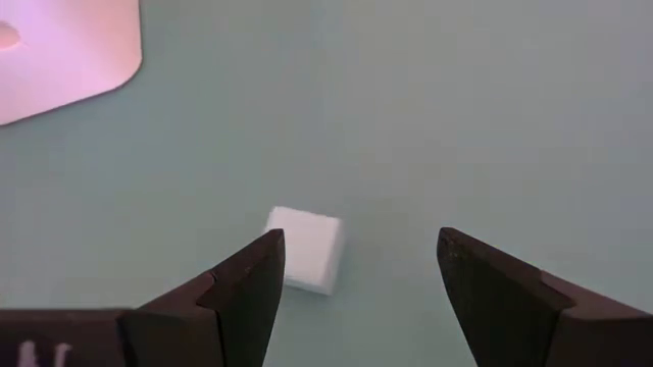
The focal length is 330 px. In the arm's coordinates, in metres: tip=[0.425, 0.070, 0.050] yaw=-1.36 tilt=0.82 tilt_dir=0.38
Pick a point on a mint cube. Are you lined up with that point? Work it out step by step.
Mint cube: pixel (304, 250)
Spot straight below the gripper: (370, 272)
Error right in the picture ≈ -0.026 m
Error up in the picture ≈ 0.006 m
Picture right, in the arm's axes = (cos(yaw), sin(yaw)) = (cos(-1.36), sin(-1.36)) = (0.209, -0.978)
Picture up, in the arm's axes = (-sin(yaw), cos(yaw)) = (0.978, 0.209)
Move = error right × picture right + error up × picture up = -0.026 × (0.209, -0.978) + 0.006 × (0.978, 0.209) = (0.000, 0.027) m
New position = tip + move = (0.425, 0.070) + (0.000, 0.027) = (0.425, 0.097) m
Length of the move = √(0.000² + 0.027²) = 0.027 m
Lined up (within 0.02 m)? 0.027 ≥ 0.02, so no
